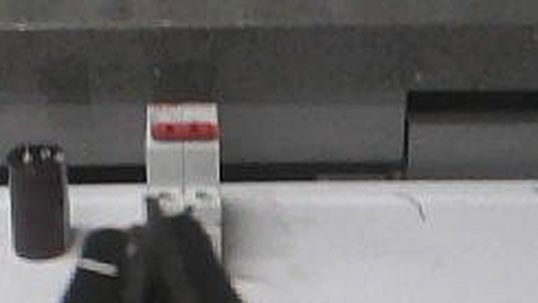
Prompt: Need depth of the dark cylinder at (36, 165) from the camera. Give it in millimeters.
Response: 530 mm

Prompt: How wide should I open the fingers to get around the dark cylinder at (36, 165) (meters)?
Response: 0.027 m

